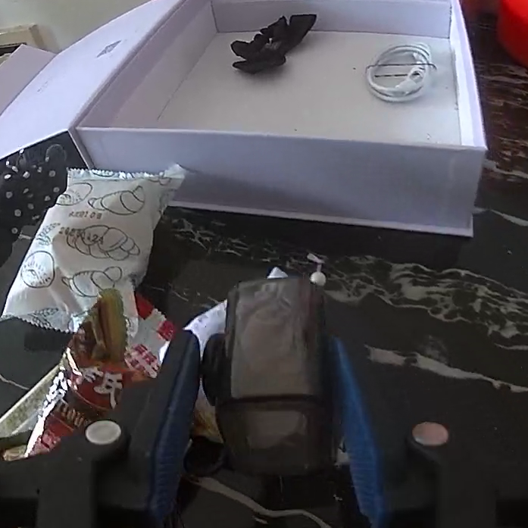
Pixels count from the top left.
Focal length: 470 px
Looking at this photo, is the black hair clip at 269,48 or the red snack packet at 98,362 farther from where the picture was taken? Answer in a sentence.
The black hair clip is more distant.
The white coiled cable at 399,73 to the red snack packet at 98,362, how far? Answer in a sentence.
I'd say 295 mm.
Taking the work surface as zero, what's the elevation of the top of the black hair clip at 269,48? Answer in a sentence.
Its top is 26 mm up.
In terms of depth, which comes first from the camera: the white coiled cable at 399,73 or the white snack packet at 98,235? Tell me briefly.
Closer: the white snack packet
